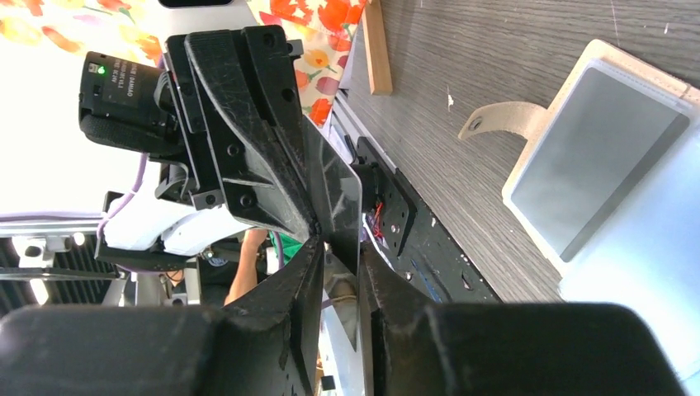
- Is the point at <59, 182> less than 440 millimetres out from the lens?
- Nope
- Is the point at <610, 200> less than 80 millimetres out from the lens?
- Nope
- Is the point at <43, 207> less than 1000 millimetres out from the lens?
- Yep
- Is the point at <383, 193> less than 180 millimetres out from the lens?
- Nope
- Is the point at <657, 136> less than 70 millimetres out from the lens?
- Nope
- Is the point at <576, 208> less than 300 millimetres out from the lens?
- Yep
